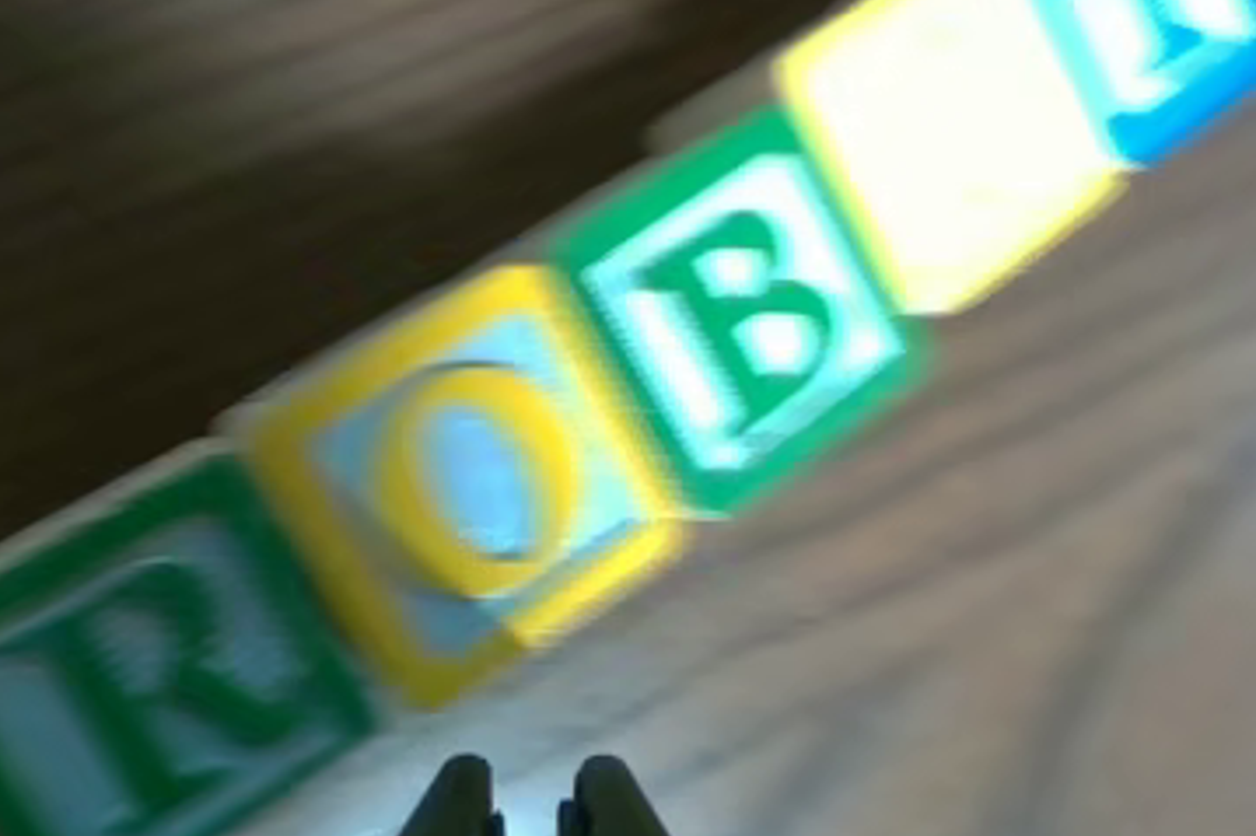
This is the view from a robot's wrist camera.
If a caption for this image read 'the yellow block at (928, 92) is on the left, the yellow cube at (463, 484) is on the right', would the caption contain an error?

yes

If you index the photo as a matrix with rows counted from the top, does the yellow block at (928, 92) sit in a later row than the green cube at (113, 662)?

no

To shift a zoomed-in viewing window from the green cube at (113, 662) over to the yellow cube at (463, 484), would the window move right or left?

right

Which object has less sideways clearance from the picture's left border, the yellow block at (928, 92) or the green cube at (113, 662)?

the green cube

